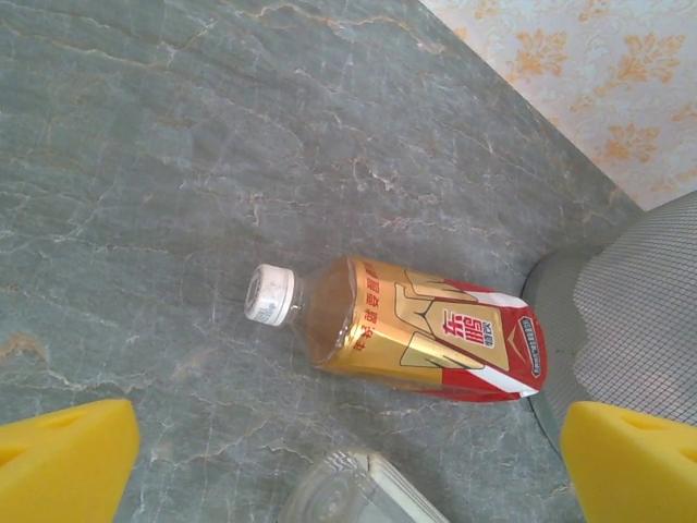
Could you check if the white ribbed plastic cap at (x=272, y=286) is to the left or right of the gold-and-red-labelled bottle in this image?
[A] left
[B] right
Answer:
A
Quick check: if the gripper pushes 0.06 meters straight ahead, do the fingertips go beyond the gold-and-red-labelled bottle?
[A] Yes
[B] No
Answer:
B
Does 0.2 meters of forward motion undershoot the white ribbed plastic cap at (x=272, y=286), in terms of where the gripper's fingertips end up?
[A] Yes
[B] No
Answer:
B
